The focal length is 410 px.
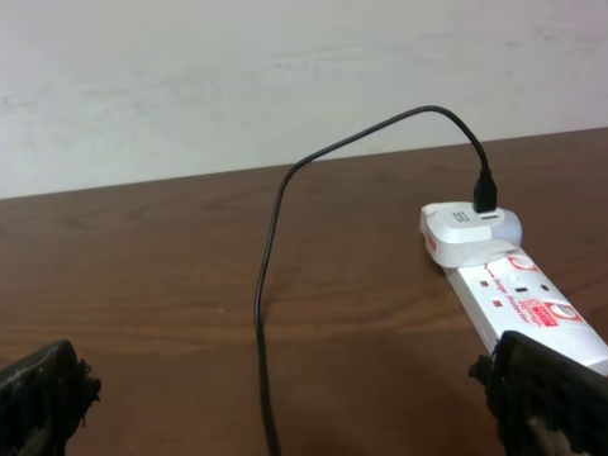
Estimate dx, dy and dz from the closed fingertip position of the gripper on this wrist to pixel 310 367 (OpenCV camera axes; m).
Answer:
(0.011, 0.066, 0.202)

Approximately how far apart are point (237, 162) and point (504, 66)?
0.39 metres

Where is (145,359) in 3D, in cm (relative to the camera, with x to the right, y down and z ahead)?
(-12.7, 10.5, 32.1)

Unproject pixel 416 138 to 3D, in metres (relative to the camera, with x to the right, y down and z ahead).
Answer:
(0.162, -0.130, 0.607)

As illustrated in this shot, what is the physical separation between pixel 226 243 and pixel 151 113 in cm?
26.1

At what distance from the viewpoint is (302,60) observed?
0.55 metres

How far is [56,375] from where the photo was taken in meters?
0.08

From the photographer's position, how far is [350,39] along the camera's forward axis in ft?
1.75

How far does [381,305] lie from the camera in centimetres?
33.9

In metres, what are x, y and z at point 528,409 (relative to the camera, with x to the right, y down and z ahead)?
(0.046, 0.037, 0.087)

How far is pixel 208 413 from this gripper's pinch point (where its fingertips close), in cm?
20.9

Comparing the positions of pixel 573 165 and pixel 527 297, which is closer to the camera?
pixel 527 297

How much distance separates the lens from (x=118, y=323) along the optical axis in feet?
1.18

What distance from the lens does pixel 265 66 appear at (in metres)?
0.55

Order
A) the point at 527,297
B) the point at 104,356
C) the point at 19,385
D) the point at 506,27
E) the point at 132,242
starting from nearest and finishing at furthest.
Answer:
the point at 19,385
the point at 527,297
the point at 104,356
the point at 132,242
the point at 506,27

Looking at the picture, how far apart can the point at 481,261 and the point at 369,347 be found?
0.375ft

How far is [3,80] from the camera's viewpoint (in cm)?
54.0

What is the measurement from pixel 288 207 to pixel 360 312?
0.19 m

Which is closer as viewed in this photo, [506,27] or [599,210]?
[599,210]

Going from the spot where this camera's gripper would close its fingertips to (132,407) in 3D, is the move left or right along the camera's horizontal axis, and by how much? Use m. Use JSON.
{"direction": "left", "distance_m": 0.116}

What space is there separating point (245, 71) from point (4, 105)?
35.2 centimetres

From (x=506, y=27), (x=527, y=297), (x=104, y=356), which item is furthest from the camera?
(x=506, y=27)

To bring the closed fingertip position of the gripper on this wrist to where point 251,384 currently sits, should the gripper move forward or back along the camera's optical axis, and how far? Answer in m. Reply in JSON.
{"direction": "forward", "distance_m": 0.196}

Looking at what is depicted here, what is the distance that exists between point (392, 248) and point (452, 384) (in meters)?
0.15

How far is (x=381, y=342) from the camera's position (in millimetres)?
308

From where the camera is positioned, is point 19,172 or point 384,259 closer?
point 384,259

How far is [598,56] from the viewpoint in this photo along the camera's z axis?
0.55 metres
